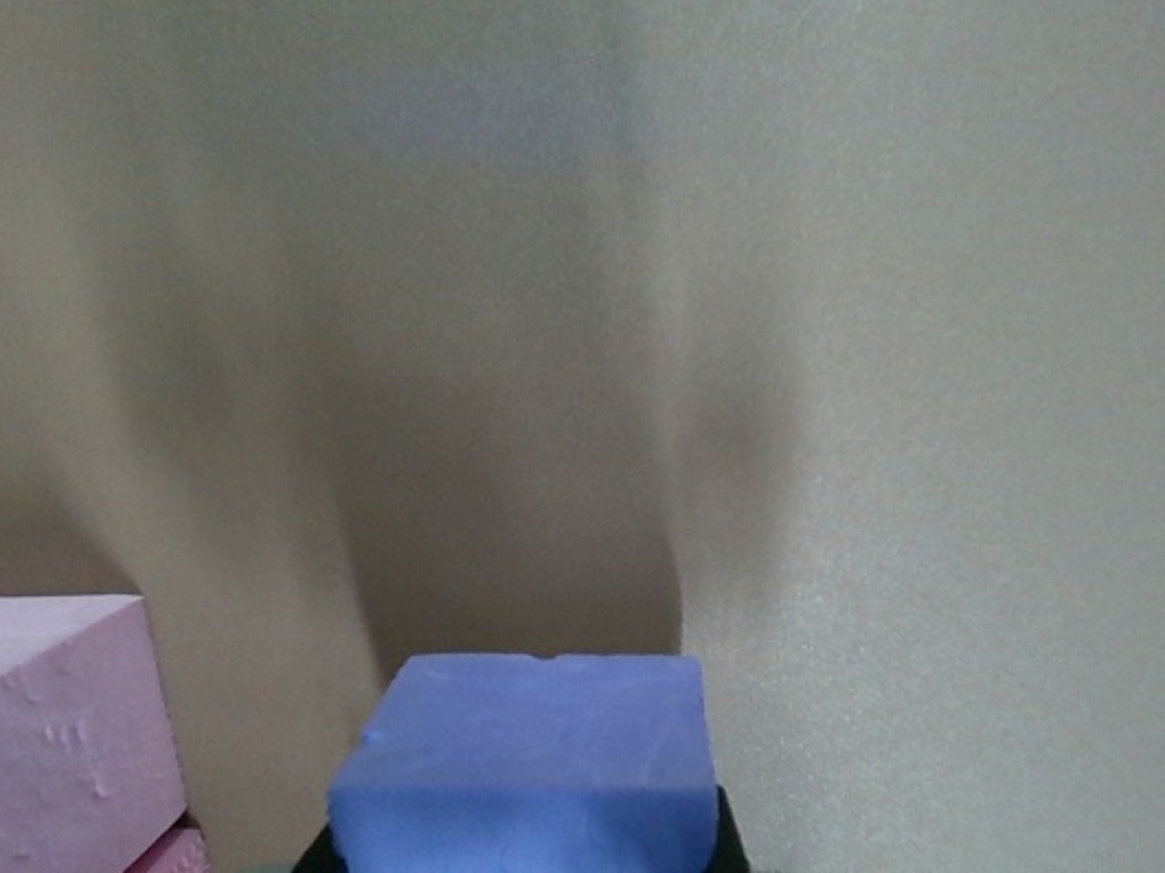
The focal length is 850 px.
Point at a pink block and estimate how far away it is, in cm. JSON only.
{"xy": [31, 775], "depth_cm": 17.0}
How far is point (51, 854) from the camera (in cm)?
17.5
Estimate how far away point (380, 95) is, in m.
0.167
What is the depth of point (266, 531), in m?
0.195
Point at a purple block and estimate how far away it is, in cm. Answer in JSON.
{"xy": [525, 801], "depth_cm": 12.2}
